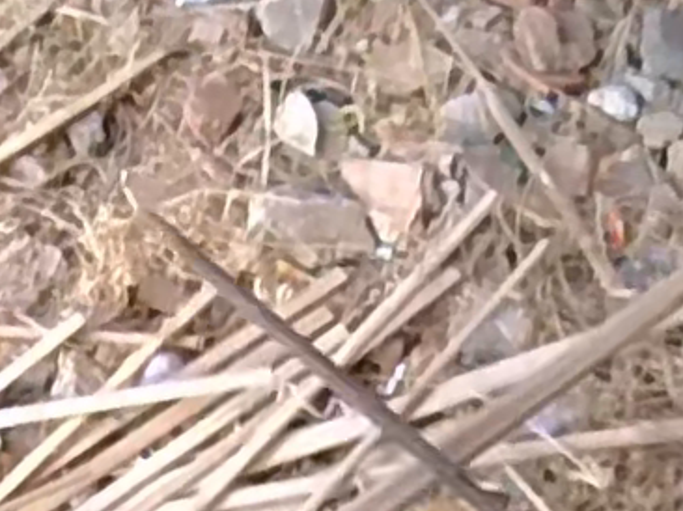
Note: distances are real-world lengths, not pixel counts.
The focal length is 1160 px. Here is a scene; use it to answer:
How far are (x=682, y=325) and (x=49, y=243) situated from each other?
0.528 m

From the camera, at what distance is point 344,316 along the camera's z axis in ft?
3.099

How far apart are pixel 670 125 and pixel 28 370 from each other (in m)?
0.605

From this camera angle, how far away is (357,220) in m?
1.017

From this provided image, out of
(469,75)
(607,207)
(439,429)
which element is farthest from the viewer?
(469,75)

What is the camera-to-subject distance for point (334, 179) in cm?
105.0

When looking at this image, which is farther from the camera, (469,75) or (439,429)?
(469,75)

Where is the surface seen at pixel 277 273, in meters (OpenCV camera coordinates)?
(-0.055, 0.015, 0.982)

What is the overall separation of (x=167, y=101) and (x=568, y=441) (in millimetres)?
492

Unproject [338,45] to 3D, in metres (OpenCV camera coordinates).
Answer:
(-0.003, -0.212, 1.165)

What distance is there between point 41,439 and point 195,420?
119mm

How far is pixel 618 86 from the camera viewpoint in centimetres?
111.9

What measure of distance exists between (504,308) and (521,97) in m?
0.257

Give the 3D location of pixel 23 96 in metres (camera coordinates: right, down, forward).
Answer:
(-0.313, -0.157, 1.108)

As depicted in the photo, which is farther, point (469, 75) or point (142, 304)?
point (469, 75)

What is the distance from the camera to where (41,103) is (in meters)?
1.101

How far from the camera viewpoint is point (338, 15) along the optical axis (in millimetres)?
1191

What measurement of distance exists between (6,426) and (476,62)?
1.874ft

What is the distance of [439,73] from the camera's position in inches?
44.92

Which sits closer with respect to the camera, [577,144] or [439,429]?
[439,429]

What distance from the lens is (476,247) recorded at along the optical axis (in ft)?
3.211

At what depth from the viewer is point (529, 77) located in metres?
1.129

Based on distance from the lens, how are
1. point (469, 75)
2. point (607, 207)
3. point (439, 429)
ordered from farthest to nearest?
point (469, 75)
point (607, 207)
point (439, 429)
